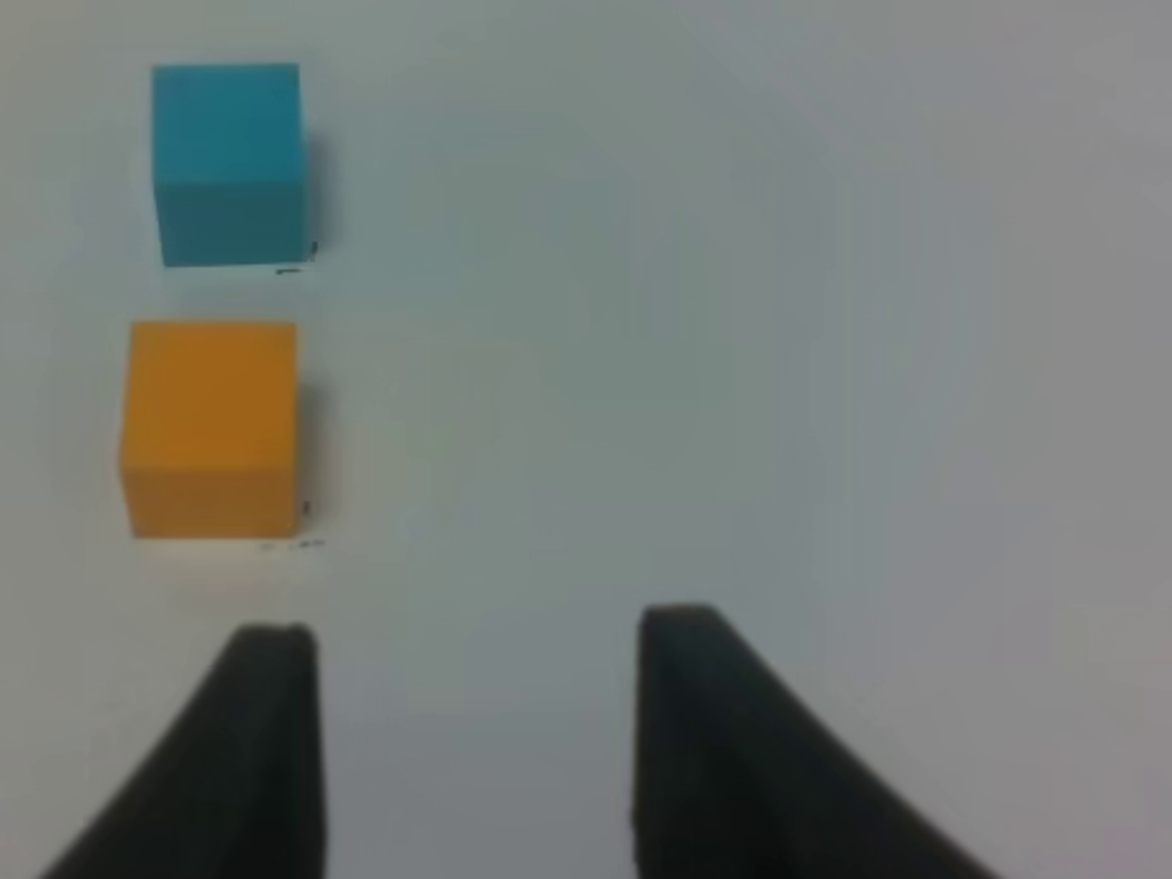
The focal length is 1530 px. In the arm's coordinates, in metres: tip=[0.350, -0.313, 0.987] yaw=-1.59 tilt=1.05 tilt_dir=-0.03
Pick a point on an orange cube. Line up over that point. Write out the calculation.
Orange cube: at (207, 429)
Where the gripper would land: below the image
Offset right in the image ≈ -0.041 m
Offset up in the image ≈ 0.147 m
Image right, in the arm's axes = (cos(yaw), sin(yaw)) = (cos(-1.59), sin(-1.59)) = (-0.019, -1.000)
Image up, in the arm's axes = (-sin(yaw), cos(yaw)) = (1.000, -0.019)
Move = offset right * image right + offset up * image up = -0.041 * (-0.019, -1.000) + 0.147 * (1.000, -0.019) = (0.148, 0.038) m
New position = tip + move = (0.350, -0.313) + (0.148, 0.038) = (0.498, -0.275) m
Distance to move = sqrt(0.148^2 + 0.038^2) = 0.153 m
Lined up to begin with (within 0.02 m)? 0.153 >= 0.02, so no
